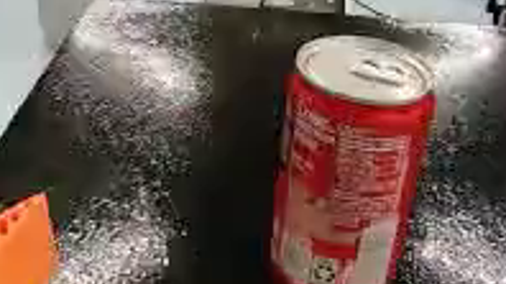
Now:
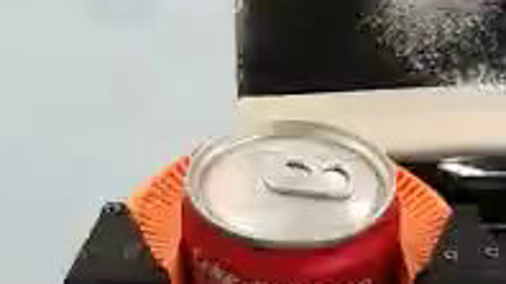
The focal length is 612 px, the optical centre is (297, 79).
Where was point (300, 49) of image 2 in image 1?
hidden
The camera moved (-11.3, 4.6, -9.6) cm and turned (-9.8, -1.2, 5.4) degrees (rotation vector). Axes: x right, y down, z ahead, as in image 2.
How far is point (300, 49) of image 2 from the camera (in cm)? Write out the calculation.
Match in image 1: hidden, so can't triangulate
Depth ≈ 40.7 cm
